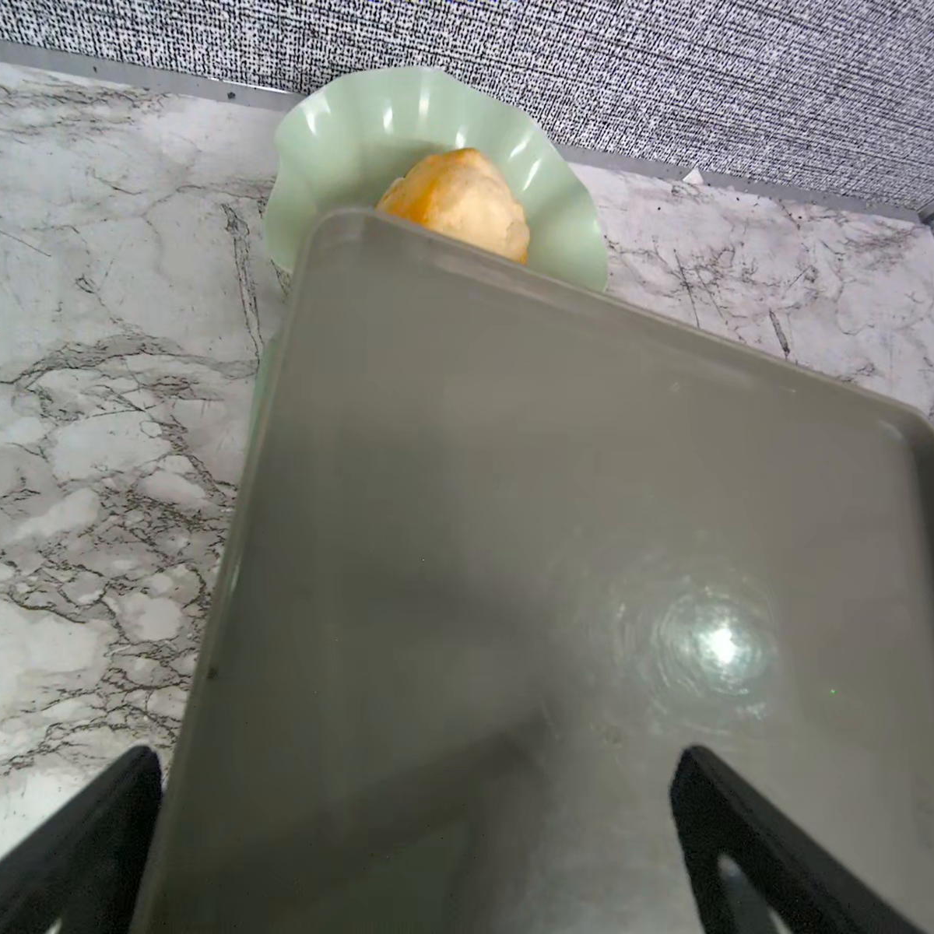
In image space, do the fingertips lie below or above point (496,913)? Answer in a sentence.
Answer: The fingertips appear above point (496,913) in the camera image.
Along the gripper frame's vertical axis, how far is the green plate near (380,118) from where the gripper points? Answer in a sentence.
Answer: The green plate is 128 millimeters up.
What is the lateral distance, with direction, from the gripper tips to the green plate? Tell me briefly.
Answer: 16 millimeters left, approximately.
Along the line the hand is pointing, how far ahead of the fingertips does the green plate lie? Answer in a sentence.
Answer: I'd say 341 millimeters.
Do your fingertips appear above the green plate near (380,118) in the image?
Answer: No.
